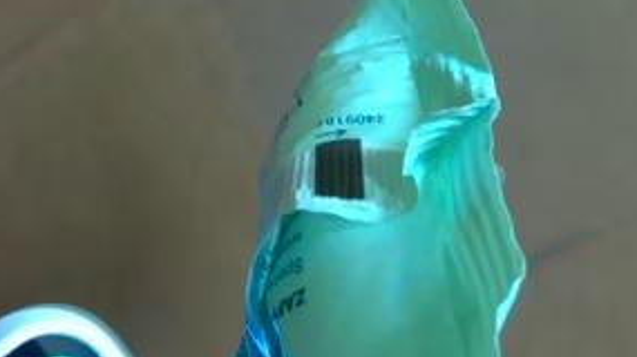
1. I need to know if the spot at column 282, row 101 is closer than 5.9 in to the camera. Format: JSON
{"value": false}
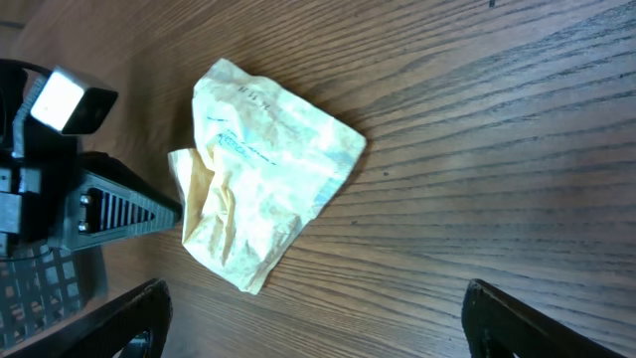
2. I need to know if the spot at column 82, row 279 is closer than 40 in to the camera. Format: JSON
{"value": true}
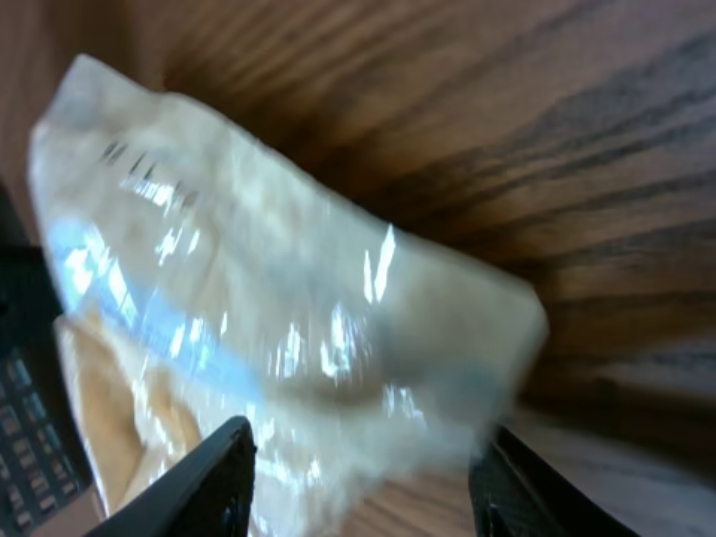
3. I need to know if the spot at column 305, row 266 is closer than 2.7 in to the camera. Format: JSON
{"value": false}
